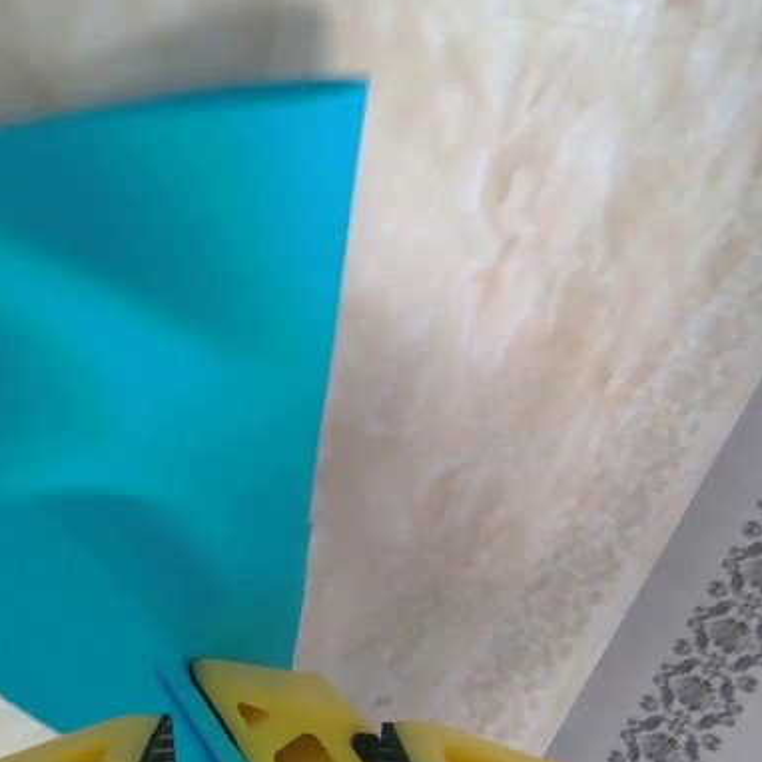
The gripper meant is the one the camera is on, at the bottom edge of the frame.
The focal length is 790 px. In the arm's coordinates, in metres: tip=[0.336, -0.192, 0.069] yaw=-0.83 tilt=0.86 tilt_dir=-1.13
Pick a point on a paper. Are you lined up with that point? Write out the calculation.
Paper: pixel (86, 383)
Where the gripper would land, going straight down: (24, 545)
Offset right in the image ≈ 0.016 m
Offset up in the image ≈ 0.023 m
Image right, in the arm's axes = (cos(yaw), sin(yaw)) = (cos(-0.83), sin(-0.83)) = (0.675, -0.738)
Image up, in the arm's axes = (-sin(yaw), cos(yaw)) = (0.738, 0.675)
Move = offset right × image right + offset up × image up = 0.016 × (0.675, -0.738) + 0.023 × (0.738, 0.675) = (0.028, 0.004) m
Goal = tip + move = (0.336, -0.192) + (0.028, 0.004) = (0.364, -0.188) m
Distance to move = √(0.028² + 0.004²) = 0.028 m
Lined up (within 0.02 m)? 0.028 ≥ 0.02, so no
